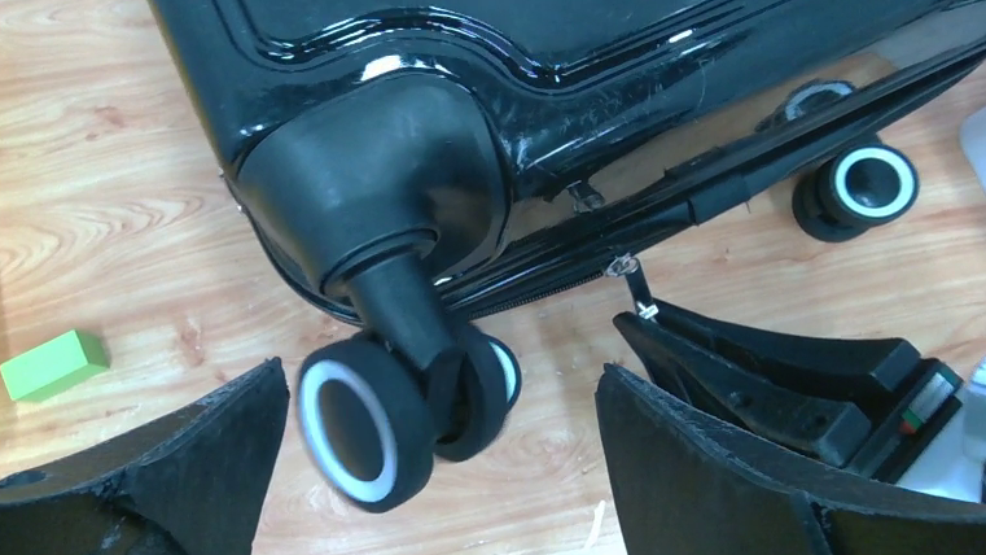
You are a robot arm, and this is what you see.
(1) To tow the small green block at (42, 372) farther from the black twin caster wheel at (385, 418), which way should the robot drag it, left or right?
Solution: Left
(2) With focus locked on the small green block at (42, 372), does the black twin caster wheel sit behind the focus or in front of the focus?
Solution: In front of the focus
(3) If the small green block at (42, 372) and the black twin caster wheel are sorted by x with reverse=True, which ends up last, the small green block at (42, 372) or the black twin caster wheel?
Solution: The small green block
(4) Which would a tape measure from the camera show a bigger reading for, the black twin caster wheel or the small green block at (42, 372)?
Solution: The small green block
